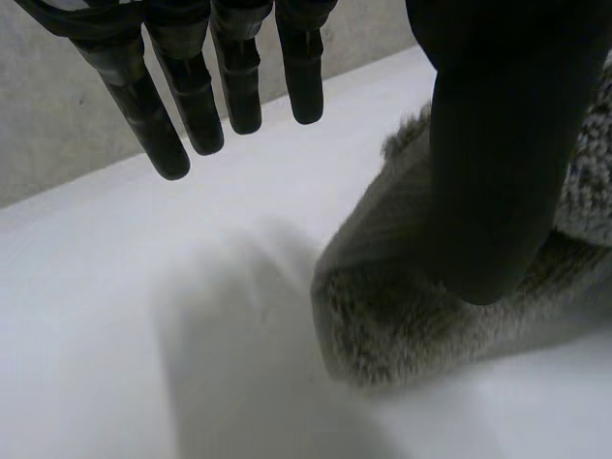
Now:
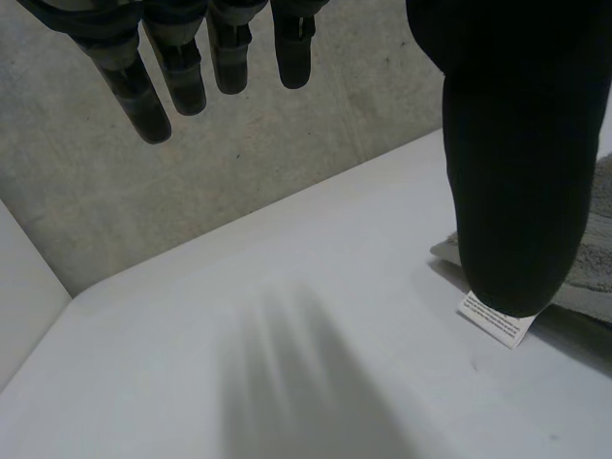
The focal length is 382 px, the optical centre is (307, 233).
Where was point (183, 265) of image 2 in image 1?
[11, 228]
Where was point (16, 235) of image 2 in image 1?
out of view
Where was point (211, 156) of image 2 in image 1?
[46, 98]
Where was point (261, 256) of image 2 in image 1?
[106, 214]
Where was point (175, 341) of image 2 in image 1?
out of view
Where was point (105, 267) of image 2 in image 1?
out of view
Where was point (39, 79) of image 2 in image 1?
out of view
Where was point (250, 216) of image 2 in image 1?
[102, 172]
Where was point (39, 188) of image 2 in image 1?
out of view
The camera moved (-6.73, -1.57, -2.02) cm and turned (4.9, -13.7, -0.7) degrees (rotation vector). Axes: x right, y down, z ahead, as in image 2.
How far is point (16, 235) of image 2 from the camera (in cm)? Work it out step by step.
In image 1: out of view, so can't triangulate
Estimated depth ≈ 58.0 cm
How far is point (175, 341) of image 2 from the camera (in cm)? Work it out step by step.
In image 1: out of view, so can't triangulate
Estimated depth ≈ 42.5 cm
